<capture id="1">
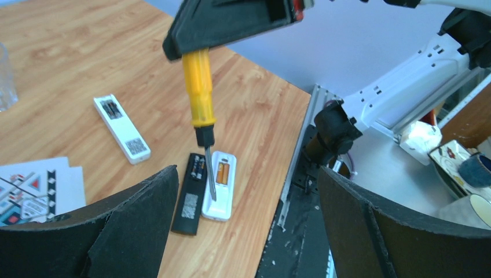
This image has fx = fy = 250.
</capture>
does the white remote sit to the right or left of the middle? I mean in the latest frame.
Left.
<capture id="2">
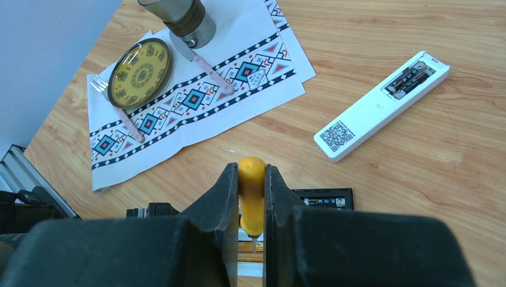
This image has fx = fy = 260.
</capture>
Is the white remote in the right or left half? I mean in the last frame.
Right.
